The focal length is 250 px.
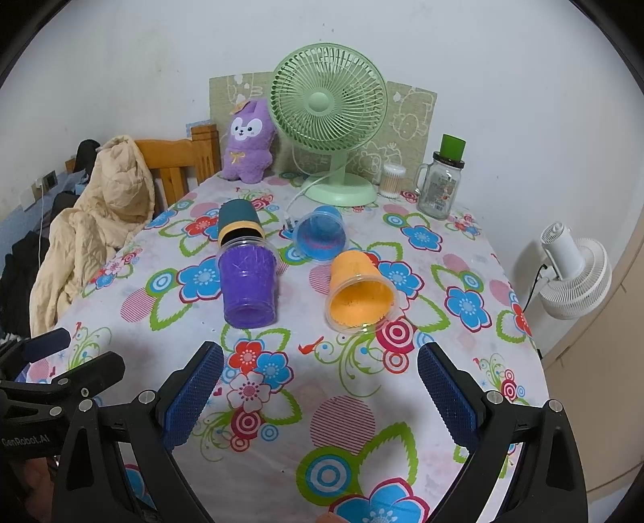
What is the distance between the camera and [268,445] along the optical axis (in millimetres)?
172

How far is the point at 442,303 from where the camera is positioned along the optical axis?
1.024 ft

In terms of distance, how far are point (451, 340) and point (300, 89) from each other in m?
0.44

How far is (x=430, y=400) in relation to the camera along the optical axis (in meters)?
0.21

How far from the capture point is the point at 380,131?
530mm

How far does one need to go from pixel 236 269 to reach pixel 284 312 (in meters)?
0.08

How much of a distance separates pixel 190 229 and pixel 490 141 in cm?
73.8

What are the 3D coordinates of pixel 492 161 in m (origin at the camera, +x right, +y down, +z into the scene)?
(0.464, -0.309, 0.497)

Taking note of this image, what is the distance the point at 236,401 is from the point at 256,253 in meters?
0.15

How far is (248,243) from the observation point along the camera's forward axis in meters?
0.26

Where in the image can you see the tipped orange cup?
(358,288)

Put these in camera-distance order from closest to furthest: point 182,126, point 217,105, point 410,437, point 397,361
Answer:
point 410,437
point 397,361
point 217,105
point 182,126

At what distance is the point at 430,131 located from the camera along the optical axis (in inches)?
19.63

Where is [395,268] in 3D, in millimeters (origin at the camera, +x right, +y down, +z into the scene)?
(113, -11, 361)

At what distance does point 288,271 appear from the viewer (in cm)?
33.9

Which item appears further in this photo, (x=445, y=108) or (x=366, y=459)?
(x=445, y=108)

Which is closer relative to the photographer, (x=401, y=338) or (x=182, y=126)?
(x=401, y=338)

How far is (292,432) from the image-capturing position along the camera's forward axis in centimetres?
18.4
